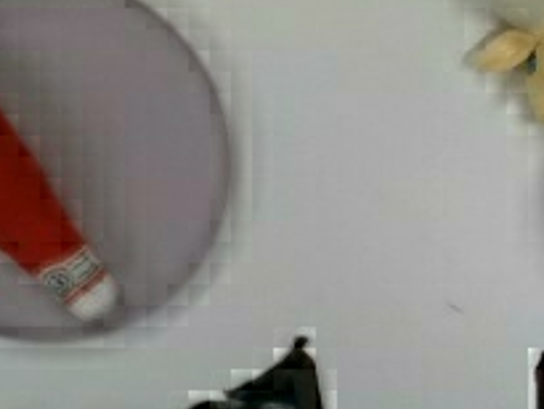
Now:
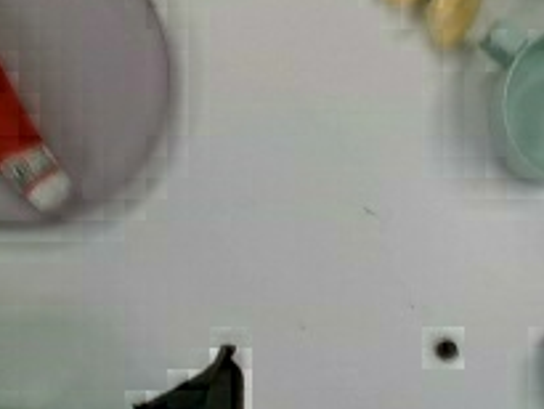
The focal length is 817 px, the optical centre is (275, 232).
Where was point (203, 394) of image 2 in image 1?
on the gripper
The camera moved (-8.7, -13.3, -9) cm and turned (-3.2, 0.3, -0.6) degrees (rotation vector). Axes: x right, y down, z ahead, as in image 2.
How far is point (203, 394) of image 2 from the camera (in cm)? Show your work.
In image 1: it moves with the camera, so can't triangulate
Estimated depth ≈ 13.7 cm
